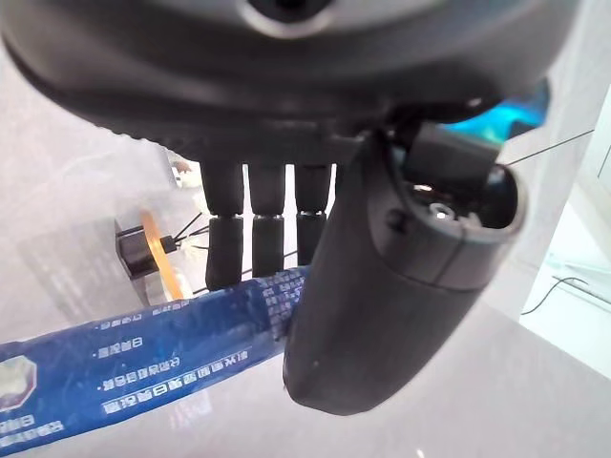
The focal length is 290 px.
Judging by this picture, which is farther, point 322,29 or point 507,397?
point 507,397

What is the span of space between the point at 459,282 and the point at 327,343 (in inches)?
1.44

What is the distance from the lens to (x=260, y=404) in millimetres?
677

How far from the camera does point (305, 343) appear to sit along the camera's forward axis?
84 millimetres

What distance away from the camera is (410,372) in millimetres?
74

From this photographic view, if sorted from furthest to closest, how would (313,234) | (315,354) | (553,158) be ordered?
1. (553,158)
2. (313,234)
3. (315,354)

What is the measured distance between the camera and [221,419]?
646 millimetres

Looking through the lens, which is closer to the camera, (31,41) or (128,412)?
(31,41)

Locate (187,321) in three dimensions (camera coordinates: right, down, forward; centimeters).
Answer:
(-4.1, 2.8, 9.9)

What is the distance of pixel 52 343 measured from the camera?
0.09 meters

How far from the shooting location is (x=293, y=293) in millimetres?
115

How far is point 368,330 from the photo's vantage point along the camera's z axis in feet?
0.22

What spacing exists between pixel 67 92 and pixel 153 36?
0.02 metres

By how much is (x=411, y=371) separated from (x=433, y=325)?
0.063 feet

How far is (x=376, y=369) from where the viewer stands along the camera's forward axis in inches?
2.88

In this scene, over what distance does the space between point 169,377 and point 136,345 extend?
14 millimetres

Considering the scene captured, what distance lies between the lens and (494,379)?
88.1 centimetres

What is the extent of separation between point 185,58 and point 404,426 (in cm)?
92.8

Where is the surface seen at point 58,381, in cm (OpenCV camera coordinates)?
(-7.2, 4.1, 8.2)

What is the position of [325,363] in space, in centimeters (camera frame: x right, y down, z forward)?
(0.5, 3.5, 8.0)

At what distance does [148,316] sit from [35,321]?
48.5cm

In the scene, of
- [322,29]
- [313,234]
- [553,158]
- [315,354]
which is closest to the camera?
[322,29]

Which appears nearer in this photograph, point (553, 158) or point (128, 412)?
point (128, 412)
